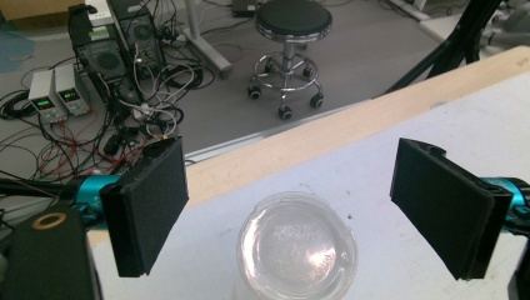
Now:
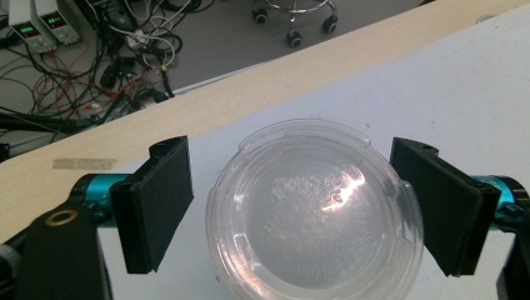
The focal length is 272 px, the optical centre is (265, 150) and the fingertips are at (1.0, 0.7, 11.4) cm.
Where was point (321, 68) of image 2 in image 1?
[308, 144]
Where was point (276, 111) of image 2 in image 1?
[271, 181]
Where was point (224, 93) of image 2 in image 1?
[226, 164]
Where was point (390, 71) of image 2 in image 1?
[364, 147]
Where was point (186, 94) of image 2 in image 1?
[194, 165]
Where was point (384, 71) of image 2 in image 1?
[359, 147]
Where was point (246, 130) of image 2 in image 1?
[247, 197]
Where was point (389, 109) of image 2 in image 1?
[364, 178]
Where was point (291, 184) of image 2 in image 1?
[285, 230]
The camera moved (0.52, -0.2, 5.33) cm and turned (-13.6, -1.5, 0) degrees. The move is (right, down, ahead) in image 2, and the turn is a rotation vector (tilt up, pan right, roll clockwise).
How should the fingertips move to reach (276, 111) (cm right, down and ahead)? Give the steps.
Match in image 1: (271, 181)
Lens distortion: small
With the camera's turn undone = (271, 181) rotated by (13.6, 1.5, 0) degrees = (278, 116)
Disparity in y = 116 − 111 = 5 px, too small to triangulate
Depth ≈ 29.2 cm
Right of the camera = (x − centre x) × depth / focal length = (276 − 265) × 29.2 / 272 = 1.2 cm
Down from the camera = (y − centre y) × depth / focal length = (111 − 150) × 29.2 / 272 = -4.2 cm
From the fingertips = (right, down, depth) − fingertips = (1.2, -4.2, 29.2) − (1.0, 0.7, 11.4) = (0.2, -4.9, 17.8) cm
If I closed now, would that point be between the fingertips? no
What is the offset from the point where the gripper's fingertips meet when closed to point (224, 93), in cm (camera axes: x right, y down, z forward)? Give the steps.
Match in image 1: (226, 164)
Lens distortion: small
With the camera's turn undone = (226, 164) rotated by (13.6, 1.5, 0) degrees = (233, 99)
Disparity in x = 233 − 224 = 9 px, too small to triangulate
Depth ≈ 32.7 cm
Right of the camera = (x − centre x) × depth / focal length = (224 − 265) × 32.7 / 272 = -4.9 cm
Down from the camera = (y − centre y) × depth / focal length = (93 − 150) × 32.7 / 272 = -6.9 cm
From the fingertips = (right, down, depth) − fingertips = (-4.9, -6.9, 32.7) − (1.0, 0.7, 11.4) = (-5.9, -7.6, 21.3) cm
If I closed now, would that point be between the fingertips? no
